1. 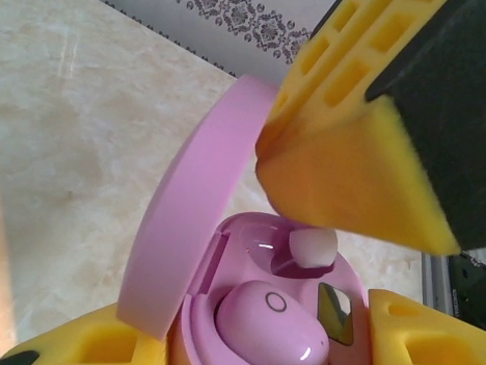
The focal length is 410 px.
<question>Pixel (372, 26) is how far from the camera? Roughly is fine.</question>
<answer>0.08 metres</answer>
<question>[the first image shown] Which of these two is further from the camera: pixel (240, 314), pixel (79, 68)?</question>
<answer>pixel (79, 68)</answer>
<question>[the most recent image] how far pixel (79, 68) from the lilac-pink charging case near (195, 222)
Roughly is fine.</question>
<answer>0.53 metres</answer>
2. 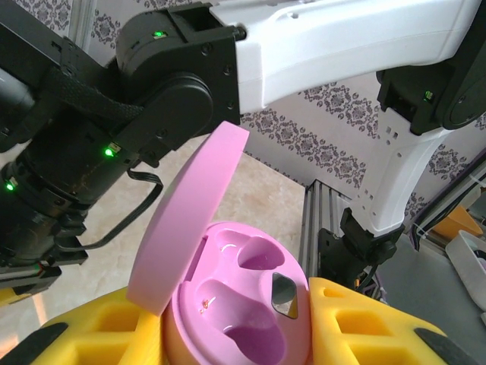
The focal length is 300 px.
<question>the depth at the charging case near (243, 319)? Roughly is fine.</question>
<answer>0.08 metres</answer>
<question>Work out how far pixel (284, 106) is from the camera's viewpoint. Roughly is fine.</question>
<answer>0.74 metres</answer>
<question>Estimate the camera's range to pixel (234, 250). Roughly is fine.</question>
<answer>0.10 metres</answer>
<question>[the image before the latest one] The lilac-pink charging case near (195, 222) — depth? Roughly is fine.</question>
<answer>0.06 metres</answer>
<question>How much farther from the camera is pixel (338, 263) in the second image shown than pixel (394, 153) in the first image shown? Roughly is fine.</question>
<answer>0.45 metres</answer>
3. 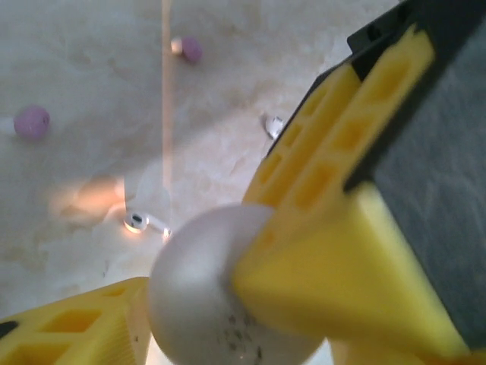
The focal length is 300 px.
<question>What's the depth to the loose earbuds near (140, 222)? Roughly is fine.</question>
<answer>0.20 metres</answer>
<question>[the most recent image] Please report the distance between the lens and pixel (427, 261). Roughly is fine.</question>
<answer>0.04 metres</answer>
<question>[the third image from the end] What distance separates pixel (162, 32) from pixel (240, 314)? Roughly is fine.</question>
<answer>0.77 metres</answer>
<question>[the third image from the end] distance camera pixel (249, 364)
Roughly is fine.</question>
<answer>0.07 metres</answer>
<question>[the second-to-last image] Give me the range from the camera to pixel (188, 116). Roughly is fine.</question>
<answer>0.17 metres</answer>
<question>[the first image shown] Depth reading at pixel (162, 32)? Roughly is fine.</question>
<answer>0.76 metres</answer>
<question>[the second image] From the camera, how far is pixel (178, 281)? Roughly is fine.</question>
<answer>0.06 metres</answer>
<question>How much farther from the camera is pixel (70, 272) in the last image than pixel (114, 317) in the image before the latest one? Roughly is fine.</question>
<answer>0.11 metres</answer>
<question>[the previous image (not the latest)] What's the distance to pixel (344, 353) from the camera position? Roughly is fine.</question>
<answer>0.06 metres</answer>
